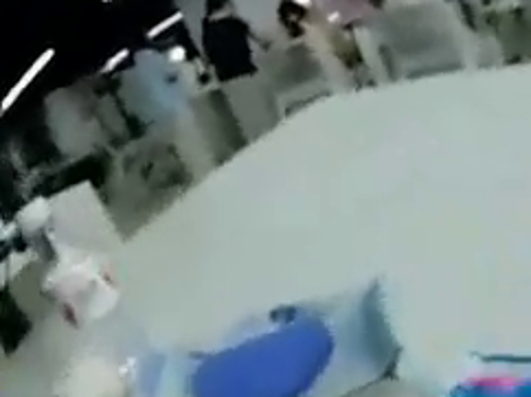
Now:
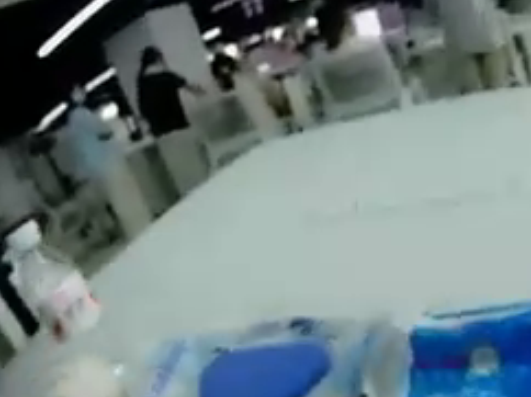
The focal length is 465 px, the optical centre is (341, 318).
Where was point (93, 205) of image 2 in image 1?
[156, 147]
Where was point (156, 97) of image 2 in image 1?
[222, 43]
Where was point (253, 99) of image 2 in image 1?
[321, 48]
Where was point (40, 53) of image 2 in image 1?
out of view
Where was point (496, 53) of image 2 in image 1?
out of view
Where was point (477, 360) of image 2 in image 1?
out of view
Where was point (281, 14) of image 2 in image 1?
out of view
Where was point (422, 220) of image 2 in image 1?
[485, 215]
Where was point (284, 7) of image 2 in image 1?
out of view
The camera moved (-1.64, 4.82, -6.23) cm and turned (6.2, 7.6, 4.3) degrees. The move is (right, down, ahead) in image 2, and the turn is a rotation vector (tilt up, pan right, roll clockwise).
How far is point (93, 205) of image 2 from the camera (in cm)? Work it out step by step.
Match in image 1: (156, 147)
Lens distortion: too large to triangulate
Estimated depth ~ 393.9 cm
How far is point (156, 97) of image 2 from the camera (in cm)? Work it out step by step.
Match in image 1: (222, 43)
Lens distortion: too large to triangulate
Estimated depth ~ 300.8 cm
